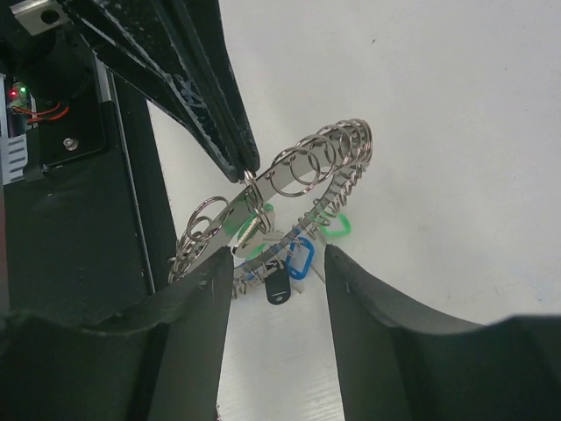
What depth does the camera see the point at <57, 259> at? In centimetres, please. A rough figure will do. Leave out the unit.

33

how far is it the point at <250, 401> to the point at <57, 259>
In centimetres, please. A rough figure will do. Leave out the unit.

23

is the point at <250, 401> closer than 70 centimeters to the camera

yes

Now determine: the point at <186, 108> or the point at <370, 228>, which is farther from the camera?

point at <370, 228>

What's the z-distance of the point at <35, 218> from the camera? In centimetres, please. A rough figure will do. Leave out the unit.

34

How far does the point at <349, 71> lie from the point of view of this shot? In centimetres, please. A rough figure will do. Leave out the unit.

38

